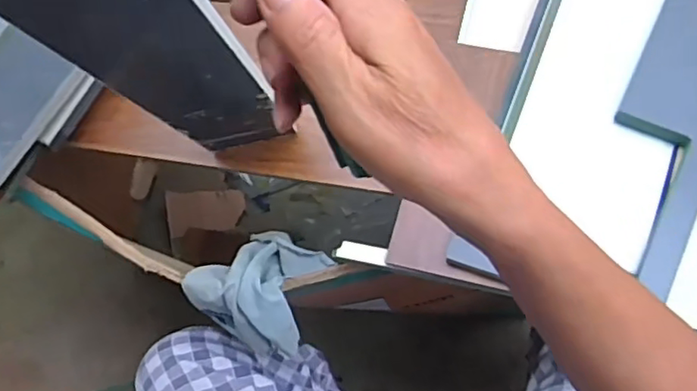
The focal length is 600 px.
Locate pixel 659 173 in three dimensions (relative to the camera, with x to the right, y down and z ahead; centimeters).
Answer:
(26.3, -1.9, 48.0)

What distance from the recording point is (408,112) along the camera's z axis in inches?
7.66

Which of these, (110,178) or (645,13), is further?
(110,178)

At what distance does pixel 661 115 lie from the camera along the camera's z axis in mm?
487

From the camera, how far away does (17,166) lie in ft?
2.116

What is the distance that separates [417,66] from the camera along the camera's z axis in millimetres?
195

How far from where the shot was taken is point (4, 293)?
132.9 cm

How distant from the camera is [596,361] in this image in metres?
0.266

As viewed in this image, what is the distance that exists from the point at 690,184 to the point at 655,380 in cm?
25.5

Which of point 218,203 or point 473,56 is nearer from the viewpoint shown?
point 473,56

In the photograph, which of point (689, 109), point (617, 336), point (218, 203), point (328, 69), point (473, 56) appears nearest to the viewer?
point (328, 69)

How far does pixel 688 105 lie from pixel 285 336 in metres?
0.432

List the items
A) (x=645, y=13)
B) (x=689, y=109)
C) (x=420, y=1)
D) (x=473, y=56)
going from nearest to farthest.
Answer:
(x=689, y=109)
(x=645, y=13)
(x=473, y=56)
(x=420, y=1)

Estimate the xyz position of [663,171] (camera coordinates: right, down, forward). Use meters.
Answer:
(0.265, -0.021, 0.478)

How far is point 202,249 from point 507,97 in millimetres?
794

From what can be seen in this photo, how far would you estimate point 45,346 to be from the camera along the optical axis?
4.348 feet

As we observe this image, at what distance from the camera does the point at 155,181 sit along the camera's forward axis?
1249 mm

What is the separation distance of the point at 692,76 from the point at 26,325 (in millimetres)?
1330

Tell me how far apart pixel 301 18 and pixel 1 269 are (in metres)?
1.344

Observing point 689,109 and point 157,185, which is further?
point 157,185

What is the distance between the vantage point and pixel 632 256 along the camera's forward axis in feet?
1.524

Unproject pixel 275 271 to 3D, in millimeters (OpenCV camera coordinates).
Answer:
(-81, 88, 703)

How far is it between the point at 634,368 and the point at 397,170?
6.09 inches
